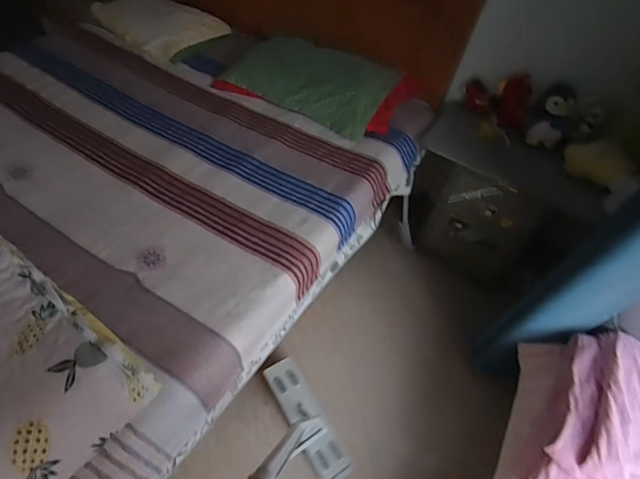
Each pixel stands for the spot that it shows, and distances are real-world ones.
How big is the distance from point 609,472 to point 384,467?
642 mm

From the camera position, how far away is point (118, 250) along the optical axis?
3.493 ft

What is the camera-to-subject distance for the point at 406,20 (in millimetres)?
1572

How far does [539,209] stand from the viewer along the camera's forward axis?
1586 millimetres

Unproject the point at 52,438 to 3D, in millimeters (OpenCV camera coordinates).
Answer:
(-457, 341, 635)

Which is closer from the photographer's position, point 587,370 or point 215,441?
point 587,370

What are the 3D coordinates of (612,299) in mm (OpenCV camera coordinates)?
(809, 168, 1171)

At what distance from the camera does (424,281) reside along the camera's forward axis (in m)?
1.821

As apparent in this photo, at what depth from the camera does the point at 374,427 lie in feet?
4.715

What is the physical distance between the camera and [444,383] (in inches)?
64.34

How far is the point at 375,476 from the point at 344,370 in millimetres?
366

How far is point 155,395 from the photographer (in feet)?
2.628

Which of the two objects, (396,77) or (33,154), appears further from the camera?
(396,77)

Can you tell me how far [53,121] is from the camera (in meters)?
1.399

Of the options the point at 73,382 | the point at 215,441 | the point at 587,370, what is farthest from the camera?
the point at 215,441

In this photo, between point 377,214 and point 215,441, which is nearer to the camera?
point 215,441

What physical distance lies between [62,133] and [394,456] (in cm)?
166.2

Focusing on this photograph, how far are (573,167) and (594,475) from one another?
1063mm

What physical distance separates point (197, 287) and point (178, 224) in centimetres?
24.1

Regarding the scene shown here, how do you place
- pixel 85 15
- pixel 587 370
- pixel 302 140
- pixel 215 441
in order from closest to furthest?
1. pixel 587 370
2. pixel 215 441
3. pixel 302 140
4. pixel 85 15

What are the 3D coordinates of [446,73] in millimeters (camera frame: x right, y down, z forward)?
(512, -685, 1673)

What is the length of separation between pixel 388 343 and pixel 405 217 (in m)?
0.525

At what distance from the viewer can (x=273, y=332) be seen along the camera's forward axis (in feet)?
3.753
